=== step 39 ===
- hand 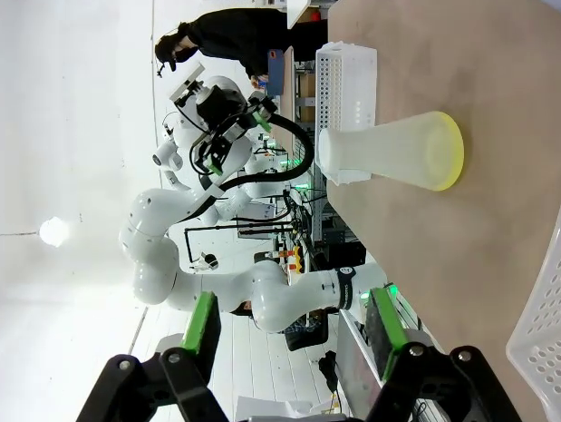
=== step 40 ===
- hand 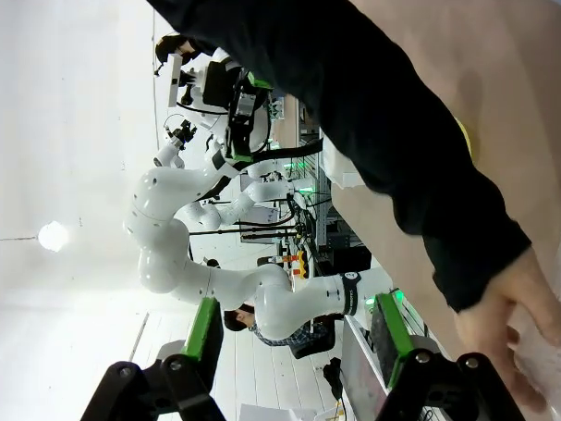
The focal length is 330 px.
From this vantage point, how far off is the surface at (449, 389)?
0.08 m.
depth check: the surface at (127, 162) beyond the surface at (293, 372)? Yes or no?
Yes.
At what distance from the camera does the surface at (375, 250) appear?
0.69 m.
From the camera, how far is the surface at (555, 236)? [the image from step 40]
0.23 m.
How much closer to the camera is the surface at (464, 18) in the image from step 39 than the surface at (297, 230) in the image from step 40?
2.06 m.
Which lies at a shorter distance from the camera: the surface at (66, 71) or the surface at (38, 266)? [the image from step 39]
The surface at (66, 71).
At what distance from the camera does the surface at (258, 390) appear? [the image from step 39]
2.65 m.
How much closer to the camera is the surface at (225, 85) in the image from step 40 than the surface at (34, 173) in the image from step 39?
3.28 m.
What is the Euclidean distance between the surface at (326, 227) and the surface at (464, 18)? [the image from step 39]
1.86 m.
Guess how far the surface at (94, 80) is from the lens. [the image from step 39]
3.62 m.
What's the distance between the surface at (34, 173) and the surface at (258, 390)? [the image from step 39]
4.10 m.
